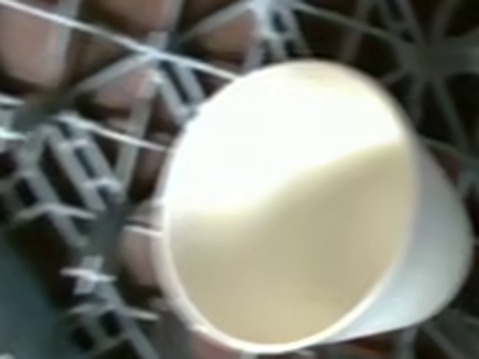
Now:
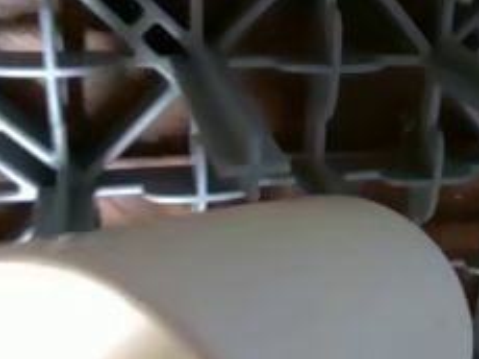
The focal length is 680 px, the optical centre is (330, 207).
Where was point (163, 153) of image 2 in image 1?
hidden
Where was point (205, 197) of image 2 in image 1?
hidden
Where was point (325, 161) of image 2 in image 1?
hidden
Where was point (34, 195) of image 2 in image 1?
hidden
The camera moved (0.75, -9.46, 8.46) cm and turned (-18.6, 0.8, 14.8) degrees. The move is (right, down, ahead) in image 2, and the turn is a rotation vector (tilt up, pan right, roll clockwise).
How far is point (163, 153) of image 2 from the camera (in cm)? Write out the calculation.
In image 1: hidden, so can't triangulate
Depth by eye ≈ 20.6 cm
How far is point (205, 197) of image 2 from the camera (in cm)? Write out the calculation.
In image 1: hidden, so can't triangulate
Depth by eye ≈ 20.4 cm
